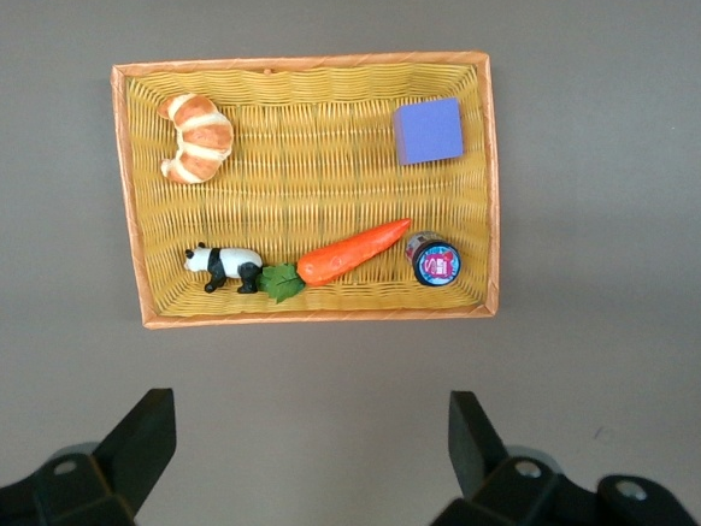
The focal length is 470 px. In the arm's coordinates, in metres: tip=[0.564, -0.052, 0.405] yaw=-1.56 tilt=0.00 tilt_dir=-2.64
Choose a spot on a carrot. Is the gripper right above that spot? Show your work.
Carrot: pixel (325, 264)
Spot straight below the gripper: (331, 267)
Offset right in the image: about -0.007 m
Offset up in the image: about 0.004 m
Image right, in the arm's axes = (cos(yaw), sin(yaw)) = (cos(-1.56), sin(-1.56)) = (0.011, -1.000)
Image up, in the arm's axes = (-sin(yaw), cos(yaw)) = (1.000, 0.011)
Move = offset right * image right + offset up * image up = -0.007 * (0.011, -1.000) + 0.004 * (1.000, 0.011) = (0.004, 0.007) m
New position = tip + move = (0.564, -0.052) + (0.004, 0.007) = (0.568, -0.045) m
Distance to move = sqrt(0.004^2 + 0.007^2) = 0.008 m
Lined up (within 0.02 m)? 0.008 < 0.02, so yes
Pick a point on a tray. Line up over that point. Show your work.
Tray: pixel (311, 176)
Spot straight below the gripper: (331, 267)
Offset right in the image: about -0.023 m
Offset up in the image: about 0.104 m
Image right, in the arm's axes = (cos(yaw), sin(yaw)) = (cos(-1.56), sin(-1.56)) = (0.011, -1.000)
Image up, in the arm's axes = (-sin(yaw), cos(yaw)) = (1.000, 0.011)
Move = offset right * image right + offset up * image up = -0.023 * (0.011, -1.000) + 0.104 * (1.000, 0.011) = (0.104, 0.024) m
New position = tip + move = (0.564, -0.052) + (0.104, 0.024) = (0.668, -0.028) m
Distance to move = sqrt(0.104^2 + 0.024^2) = 0.107 m
Already lined up (within 0.02 m)? 0.107 >= 0.02, so no
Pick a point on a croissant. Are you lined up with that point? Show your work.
Croissant: pixel (205, 129)
Spot straight below the gripper: (331, 267)
Offset right in the image: about -0.131 m
Offset up in the image: about 0.154 m
Image right, in the arm's axes = (cos(yaw), sin(yaw)) = (cos(-1.56), sin(-1.56)) = (0.011, -1.000)
Image up, in the arm's axes = (-sin(yaw), cos(yaw)) = (1.000, 0.011)
Move = offset right * image right + offset up * image up = -0.131 * (0.011, -1.000) + 0.154 * (1.000, 0.011) = (0.153, 0.133) m
New position = tip + move = (0.564, -0.052) + (0.153, 0.133) = (0.717, 0.081) m
Distance to move = sqrt(0.153^2 + 0.133^2) = 0.203 m
Lined up (within 0.02 m)? 0.203 >= 0.02, so no
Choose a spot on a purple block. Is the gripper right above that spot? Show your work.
Purple block: pixel (426, 128)
Spot straight below the gripper: (331, 267)
Offset right in the image: about 0.103 m
Offset up in the image: about 0.149 m
Image right, in the arm's axes = (cos(yaw), sin(yaw)) = (cos(-1.56), sin(-1.56)) = (0.011, -1.000)
Image up, in the arm's axes = (-sin(yaw), cos(yaw)) = (1.000, 0.011)
Move = offset right * image right + offset up * image up = 0.103 * (0.011, -1.000) + 0.149 * (1.000, 0.011) = (0.150, -0.101) m
New position = tip + move = (0.564, -0.052) + (0.150, -0.101) = (0.714, -0.153) m
Distance to move = sqrt(0.150^2 + (-0.101)^2) = 0.181 m
Lined up (within 0.02 m)? 0.181 >= 0.02, so no
